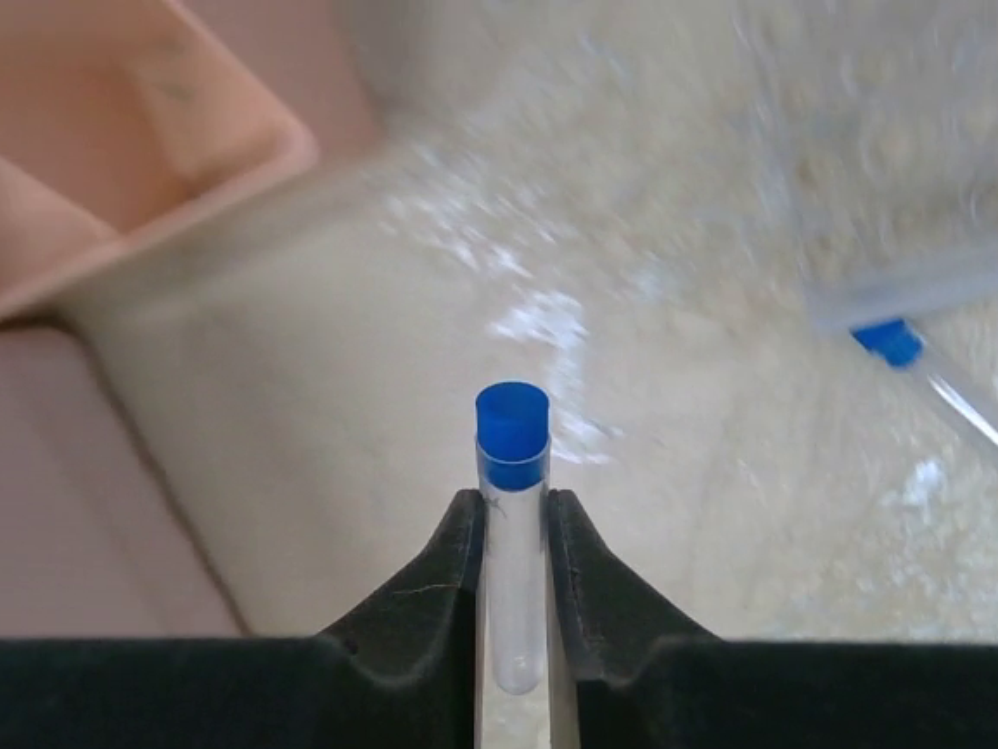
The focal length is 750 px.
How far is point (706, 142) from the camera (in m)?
0.210
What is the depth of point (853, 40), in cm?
19.1
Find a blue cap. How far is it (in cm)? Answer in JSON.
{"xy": [514, 407], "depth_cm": 12.8}
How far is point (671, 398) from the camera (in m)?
0.240
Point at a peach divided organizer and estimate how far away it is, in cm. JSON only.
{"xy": [19, 134], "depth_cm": 21.4}
